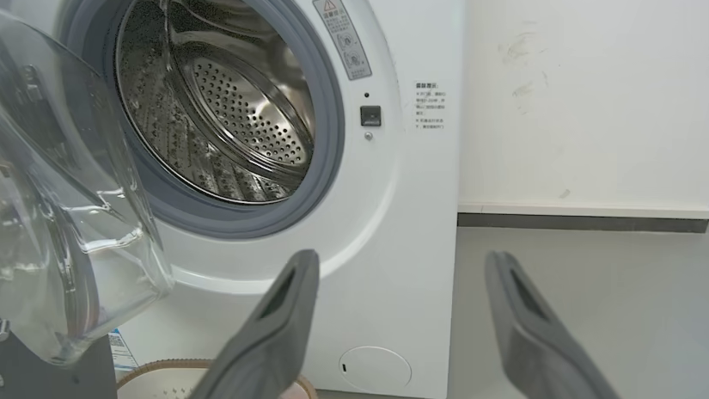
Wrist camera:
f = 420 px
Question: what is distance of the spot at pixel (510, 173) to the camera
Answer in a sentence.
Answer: Looking through the camera, the spot at pixel (510, 173) is about 1065 millimeters away.

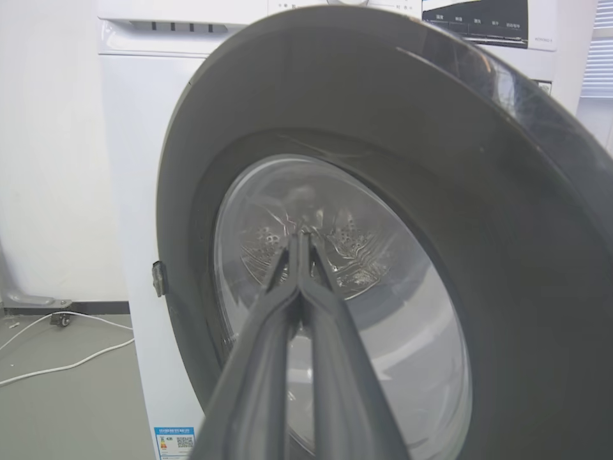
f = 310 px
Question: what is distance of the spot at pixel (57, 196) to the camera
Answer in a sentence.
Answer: Looking through the camera, the spot at pixel (57, 196) is about 967 millimeters away.

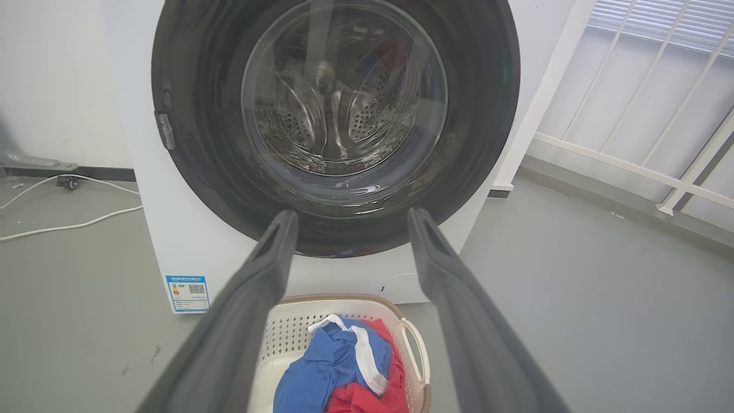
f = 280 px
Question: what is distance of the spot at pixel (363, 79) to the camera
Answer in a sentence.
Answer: Looking through the camera, the spot at pixel (363, 79) is about 434 millimeters away.

